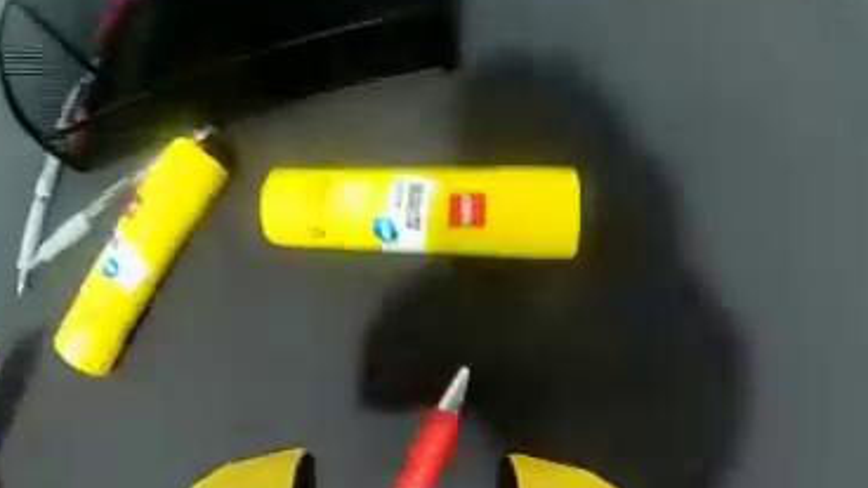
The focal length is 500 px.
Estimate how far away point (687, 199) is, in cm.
16.9
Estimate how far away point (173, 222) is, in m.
0.194
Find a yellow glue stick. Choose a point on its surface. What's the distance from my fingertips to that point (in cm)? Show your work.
Where the fingertips would meet: pixel (456, 430), depth ≈ 12.8 cm
Yellow glue stick: pixel (505, 213), depth ≈ 15.6 cm
Forward = object depth - fingertip depth = 15.6 - 12.8 = 2.8 cm
Right of the fingertips ≈ 1.7 cm
Down from the fingertips ≈ -6.0 cm
Distance = √(forward² + right² + down²) = √(2.8² + 1.7² + (-6.0)²) = 6.8 cm
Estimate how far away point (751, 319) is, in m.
0.149
